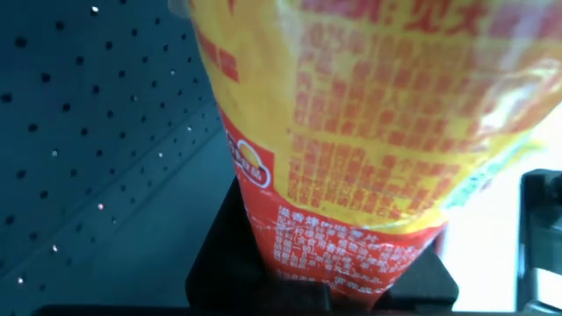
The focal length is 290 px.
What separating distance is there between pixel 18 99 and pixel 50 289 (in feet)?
0.563

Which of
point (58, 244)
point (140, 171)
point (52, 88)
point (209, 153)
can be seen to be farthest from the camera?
point (209, 153)

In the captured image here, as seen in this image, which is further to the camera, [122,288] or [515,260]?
[515,260]

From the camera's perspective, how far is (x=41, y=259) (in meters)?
0.231

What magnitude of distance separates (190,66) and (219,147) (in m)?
0.117

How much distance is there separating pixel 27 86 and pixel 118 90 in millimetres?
63

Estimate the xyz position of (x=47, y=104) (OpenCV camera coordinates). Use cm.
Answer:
(-15.8, -3.9, 19.2)

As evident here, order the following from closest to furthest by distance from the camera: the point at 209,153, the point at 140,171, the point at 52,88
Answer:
the point at 52,88, the point at 140,171, the point at 209,153

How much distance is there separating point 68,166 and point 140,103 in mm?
79

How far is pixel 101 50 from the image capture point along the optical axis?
0.690ft

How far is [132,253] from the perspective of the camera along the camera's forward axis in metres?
0.287

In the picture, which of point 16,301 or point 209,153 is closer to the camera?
point 16,301

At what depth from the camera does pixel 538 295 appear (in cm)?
39.5

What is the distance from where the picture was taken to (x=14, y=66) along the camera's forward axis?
0.555 feet

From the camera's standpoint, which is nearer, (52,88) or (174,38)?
(52,88)

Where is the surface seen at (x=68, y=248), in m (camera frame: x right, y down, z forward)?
(-0.187, 0.077, 0.250)

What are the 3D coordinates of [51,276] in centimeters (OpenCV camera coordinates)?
(-19.8, 10.0, 24.6)

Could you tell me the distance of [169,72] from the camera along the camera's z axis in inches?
10.96

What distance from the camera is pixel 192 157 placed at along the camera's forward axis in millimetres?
365

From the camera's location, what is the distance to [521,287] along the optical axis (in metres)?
0.414

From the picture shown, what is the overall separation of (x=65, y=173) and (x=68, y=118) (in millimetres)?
45

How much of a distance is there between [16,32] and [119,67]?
69 millimetres

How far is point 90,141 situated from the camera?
0.230m
